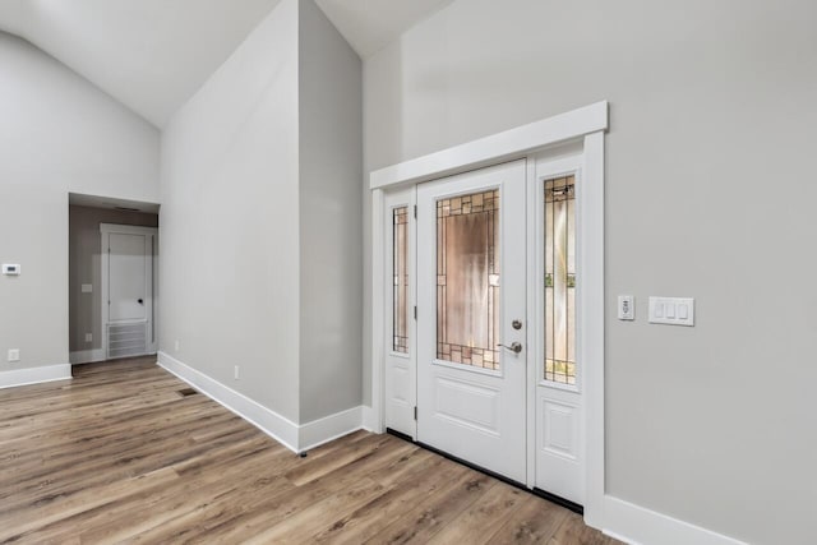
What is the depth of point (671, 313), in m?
1.812
